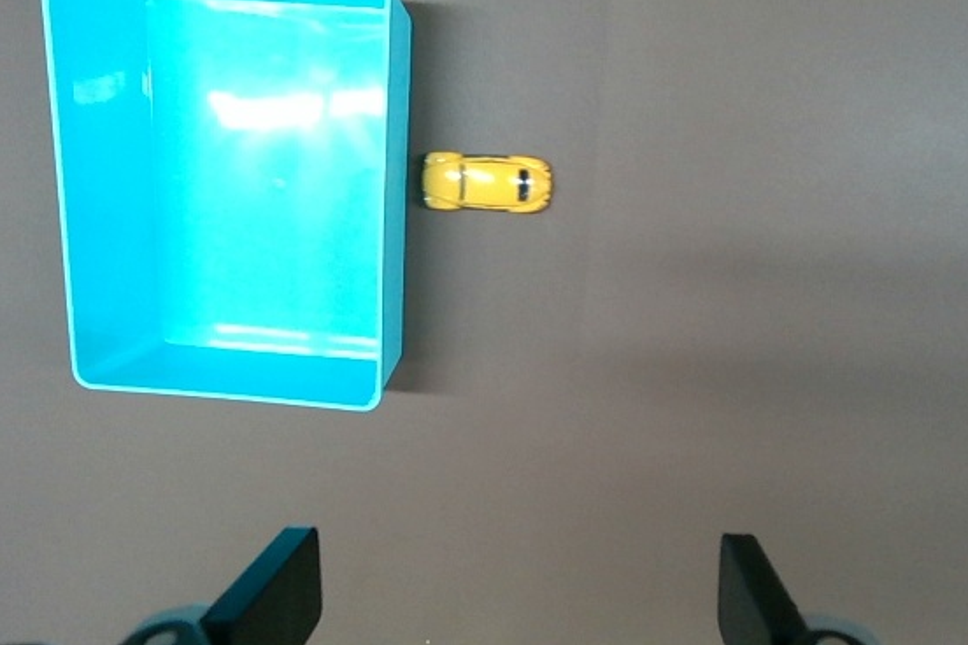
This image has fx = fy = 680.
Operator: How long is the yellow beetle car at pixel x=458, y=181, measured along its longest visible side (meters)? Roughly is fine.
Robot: 0.11 meters
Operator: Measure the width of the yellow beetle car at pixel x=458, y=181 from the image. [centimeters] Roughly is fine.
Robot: 4 centimeters
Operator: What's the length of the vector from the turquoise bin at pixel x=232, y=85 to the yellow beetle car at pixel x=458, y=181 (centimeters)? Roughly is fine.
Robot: 21 centimeters
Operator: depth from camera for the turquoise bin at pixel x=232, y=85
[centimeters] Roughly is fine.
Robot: 57 centimeters
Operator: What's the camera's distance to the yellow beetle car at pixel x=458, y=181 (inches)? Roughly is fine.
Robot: 22 inches
